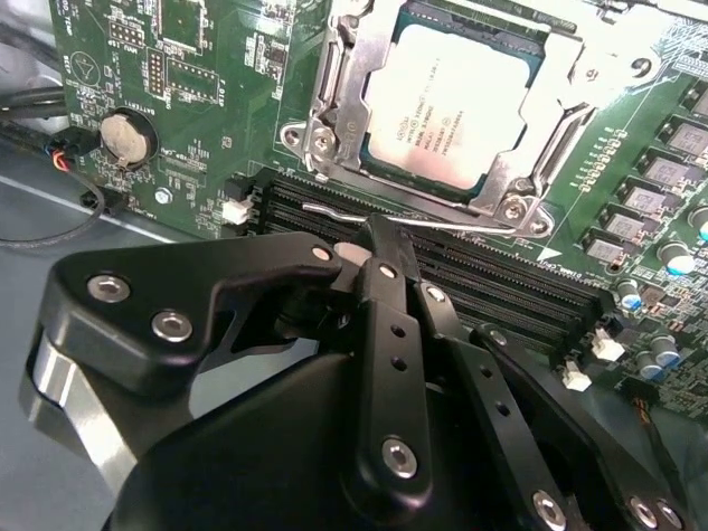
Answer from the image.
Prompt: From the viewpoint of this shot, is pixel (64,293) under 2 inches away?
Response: no

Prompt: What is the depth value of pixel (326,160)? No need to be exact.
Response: 16 centimetres.

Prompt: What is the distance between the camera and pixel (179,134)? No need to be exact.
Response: Approximately 18 centimetres.

